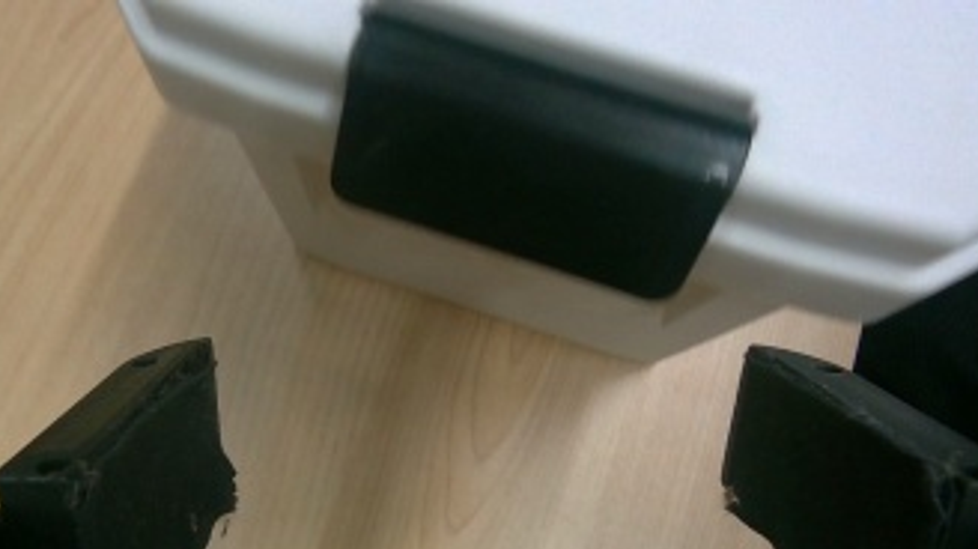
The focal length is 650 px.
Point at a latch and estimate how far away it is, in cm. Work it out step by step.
Location: (538, 159)
Edge pixels: (346, 88), (722, 207)
Size in the image = √((722 - 346)² + (207 - 88)²) = 394 px
Actual size ≈ 6.7 cm
Distance from the camera = focal length × actual size / size in the image = 650 × 6.7 / 394 = 11.1 cm
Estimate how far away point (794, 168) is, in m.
0.110
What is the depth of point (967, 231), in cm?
10.9
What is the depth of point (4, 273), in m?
0.257
